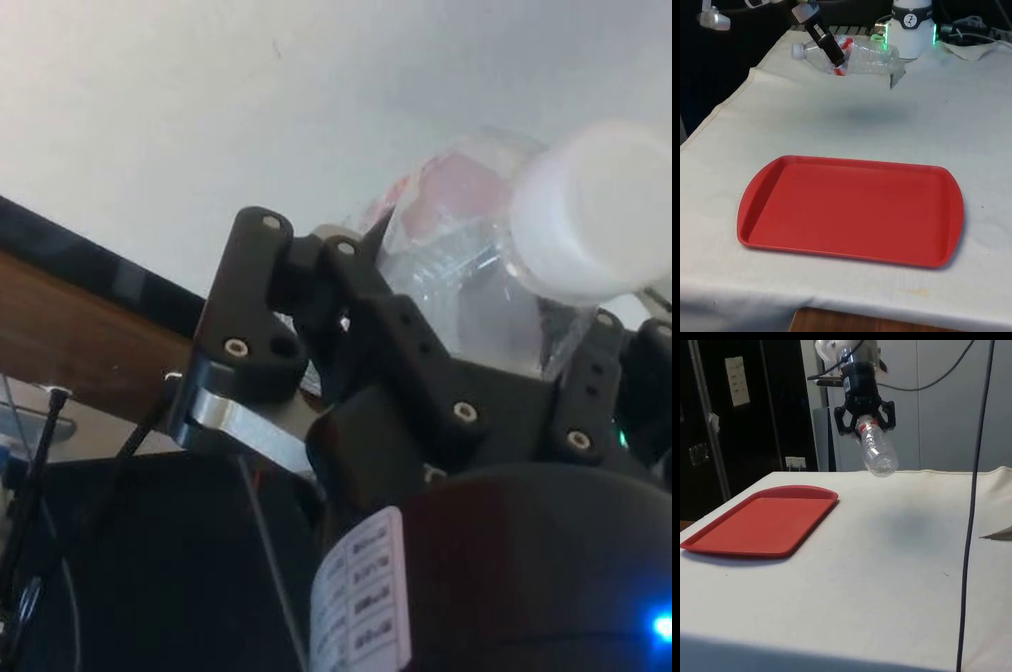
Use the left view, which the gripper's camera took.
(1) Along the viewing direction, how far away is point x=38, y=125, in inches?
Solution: Maybe 21.6 in.
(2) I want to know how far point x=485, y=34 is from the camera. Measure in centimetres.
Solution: That's 41.3 cm.
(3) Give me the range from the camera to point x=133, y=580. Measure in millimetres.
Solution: I'd estimate 1555 mm.
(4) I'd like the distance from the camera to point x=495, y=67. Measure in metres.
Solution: Approximately 0.432 m.
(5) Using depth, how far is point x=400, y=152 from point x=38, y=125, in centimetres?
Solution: About 23.1 cm apart.
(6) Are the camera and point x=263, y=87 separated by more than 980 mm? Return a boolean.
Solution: False
